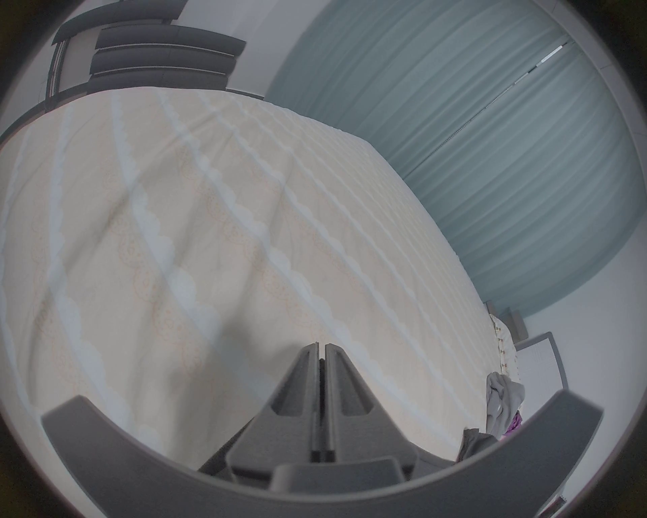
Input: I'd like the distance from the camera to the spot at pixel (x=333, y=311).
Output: The camera is separated from the spot at pixel (x=333, y=311) by 6.3 inches.
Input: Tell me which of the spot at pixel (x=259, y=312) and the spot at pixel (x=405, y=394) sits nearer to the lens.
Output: Comparing the spot at pixel (x=259, y=312) and the spot at pixel (x=405, y=394), the smaller distance from the camera belongs to the spot at pixel (x=259, y=312).
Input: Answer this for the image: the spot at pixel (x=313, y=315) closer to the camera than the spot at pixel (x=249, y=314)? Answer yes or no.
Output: no
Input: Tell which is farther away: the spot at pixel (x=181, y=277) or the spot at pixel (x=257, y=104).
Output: Between the spot at pixel (x=181, y=277) and the spot at pixel (x=257, y=104), the object deeper in the scene is the spot at pixel (x=257, y=104).
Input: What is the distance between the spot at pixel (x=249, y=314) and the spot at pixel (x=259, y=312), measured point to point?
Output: The direct distance between the spot at pixel (x=249, y=314) and the spot at pixel (x=259, y=312) works out to 0.3 inches.
